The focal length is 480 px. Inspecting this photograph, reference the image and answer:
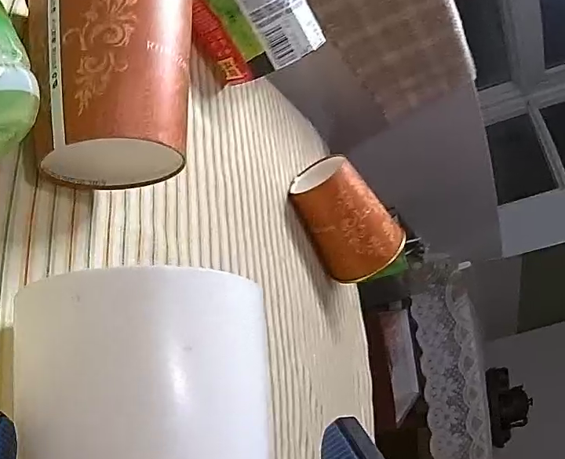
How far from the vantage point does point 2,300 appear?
0.131 m

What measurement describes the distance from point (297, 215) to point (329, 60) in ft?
0.605

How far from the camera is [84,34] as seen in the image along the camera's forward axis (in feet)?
0.462

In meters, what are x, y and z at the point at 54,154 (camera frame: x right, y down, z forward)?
(-0.073, -0.026, 0.144)

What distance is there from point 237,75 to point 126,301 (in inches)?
10.07

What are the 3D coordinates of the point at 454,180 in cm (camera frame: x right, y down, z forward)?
(29.3, -8.7, 77.8)

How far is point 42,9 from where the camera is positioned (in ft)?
0.482

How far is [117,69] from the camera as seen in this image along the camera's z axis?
143mm

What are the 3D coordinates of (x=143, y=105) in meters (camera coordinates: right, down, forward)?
(-0.043, -0.041, 0.147)

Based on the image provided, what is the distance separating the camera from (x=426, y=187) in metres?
0.793

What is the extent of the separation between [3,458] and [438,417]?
120.9cm

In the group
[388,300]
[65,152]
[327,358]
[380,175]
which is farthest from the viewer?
[388,300]

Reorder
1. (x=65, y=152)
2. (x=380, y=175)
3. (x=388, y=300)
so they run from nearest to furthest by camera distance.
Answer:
(x=65, y=152) < (x=380, y=175) < (x=388, y=300)

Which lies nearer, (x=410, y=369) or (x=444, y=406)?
(x=410, y=369)

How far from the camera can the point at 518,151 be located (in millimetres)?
1954

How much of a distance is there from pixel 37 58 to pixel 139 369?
0.121m

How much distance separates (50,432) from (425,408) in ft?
3.947

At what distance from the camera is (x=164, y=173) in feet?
0.586

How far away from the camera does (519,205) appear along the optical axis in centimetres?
188.0

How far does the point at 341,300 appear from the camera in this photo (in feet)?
1.407

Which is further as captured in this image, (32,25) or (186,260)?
(186,260)

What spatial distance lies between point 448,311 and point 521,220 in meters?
0.956
